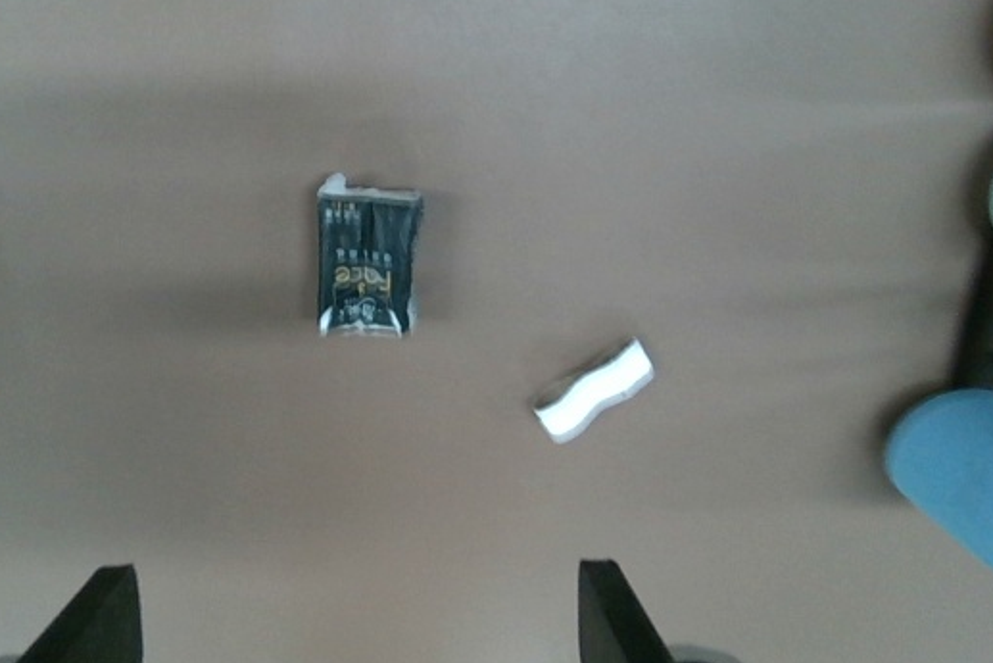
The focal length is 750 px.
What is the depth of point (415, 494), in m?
0.458
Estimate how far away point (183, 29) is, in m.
0.369
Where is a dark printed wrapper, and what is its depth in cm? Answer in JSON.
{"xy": [369, 225], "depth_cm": 37.5}
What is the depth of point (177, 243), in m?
0.406
